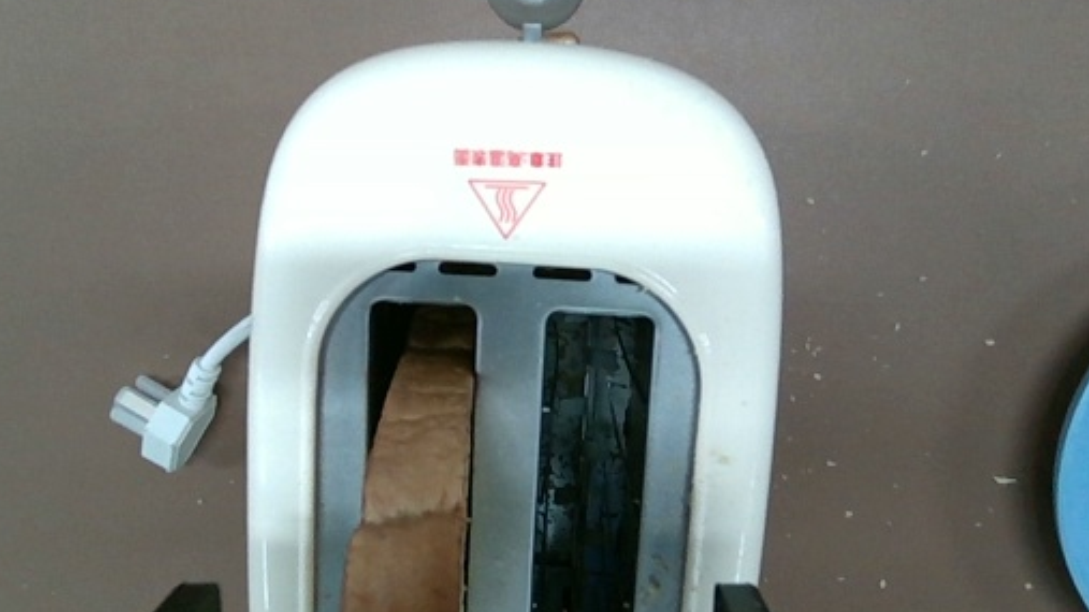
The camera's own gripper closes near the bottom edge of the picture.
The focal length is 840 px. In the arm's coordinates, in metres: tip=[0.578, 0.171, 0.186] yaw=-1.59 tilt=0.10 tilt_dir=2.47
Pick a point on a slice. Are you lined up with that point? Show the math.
Slice: at (411, 559)
Going straight down, the gripper lands at: (470, 600)
Offset right in the picture ≈ -0.006 m
Offset up in the picture ≈ 0.021 m
Picture right, in the arm's axes = (cos(yaw), sin(yaw)) = (cos(-1.59), sin(-1.59)) = (-0.019, -1.000)
Picture up, in the arm's axes = (-sin(yaw), cos(yaw)) = (1.000, -0.019)
Move = offset right * picture right + offset up * picture up = -0.006 * (-0.019, -1.000) + 0.021 * (1.000, -0.019) = (0.021, 0.006) m
Target = tip + move = (0.578, 0.171) + (0.021, 0.006) = (0.599, 0.177) m
Distance to move = sqrt(0.021^2 + 0.006^2) = 0.022 m
Lined up (within 0.02 m)? 0.022 >= 0.02, so no
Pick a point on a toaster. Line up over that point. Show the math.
Toaster: at (516, 256)
Going straight down, the gripper lands at: (470, 600)
Offset right in the picture ≈ 0.008 m
Offset up in the picture ≈ 0.063 m
Picture right, in the arm's axes = (cos(yaw), sin(yaw)) = (cos(-1.59), sin(-1.59)) = (-0.019, -1.000)
Picture up, in the arm's axes = (-sin(yaw), cos(yaw)) = (1.000, -0.019)
Move = offset right * picture right + offset up * picture up = 0.008 * (-0.019, -1.000) + 0.063 * (1.000, -0.019) = (0.063, -0.009) m
Target = tip + move = (0.578, 0.171) + (0.063, -0.009) = (0.641, 0.162) m
Distance to move = sqrt(0.063^2 + (-0.009)^2) = 0.064 m
Lined up before the move (within 0.02 m)? 0.064 >= 0.02, so no
